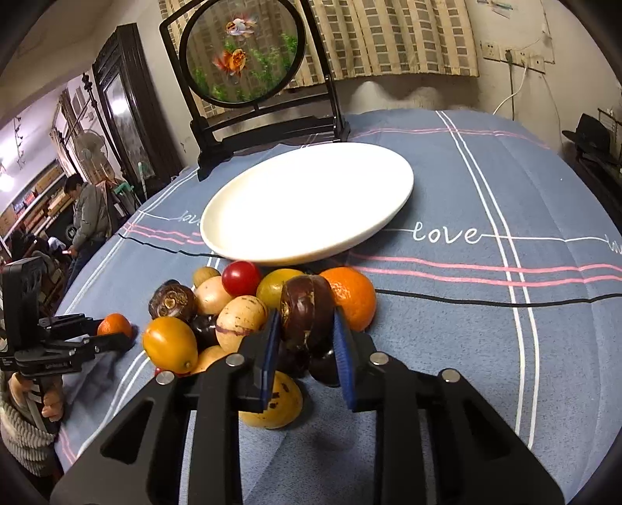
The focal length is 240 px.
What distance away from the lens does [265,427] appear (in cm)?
10.7

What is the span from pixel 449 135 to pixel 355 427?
434 millimetres

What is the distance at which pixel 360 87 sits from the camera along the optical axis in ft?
2.818

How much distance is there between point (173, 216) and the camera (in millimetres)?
390

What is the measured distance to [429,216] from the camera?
213 mm

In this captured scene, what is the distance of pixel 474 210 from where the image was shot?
194mm

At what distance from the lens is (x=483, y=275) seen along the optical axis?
0.146 meters

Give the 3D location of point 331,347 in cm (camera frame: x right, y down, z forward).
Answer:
(1.2, 4.7, 11.2)

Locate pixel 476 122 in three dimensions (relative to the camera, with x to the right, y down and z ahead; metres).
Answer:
(0.353, -0.275, 0.350)

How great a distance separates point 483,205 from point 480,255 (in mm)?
74

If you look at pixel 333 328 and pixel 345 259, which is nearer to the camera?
pixel 333 328

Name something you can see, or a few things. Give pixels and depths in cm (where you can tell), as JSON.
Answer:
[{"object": "blue striped tablecloth", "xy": [486, 311], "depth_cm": 12.6}, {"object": "white plate", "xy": [307, 206], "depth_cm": 28.1}, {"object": "dark brown fruit", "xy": [307, 315], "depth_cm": 10.4}, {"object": "round goldfish screen", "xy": [241, 51]}]

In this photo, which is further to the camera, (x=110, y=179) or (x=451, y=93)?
(x=110, y=179)

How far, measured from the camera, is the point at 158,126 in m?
1.215

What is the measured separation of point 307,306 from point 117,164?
2.294 m

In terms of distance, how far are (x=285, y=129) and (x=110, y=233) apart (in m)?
1.885

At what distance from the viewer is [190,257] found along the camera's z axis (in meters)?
0.277

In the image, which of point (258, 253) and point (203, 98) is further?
point (203, 98)
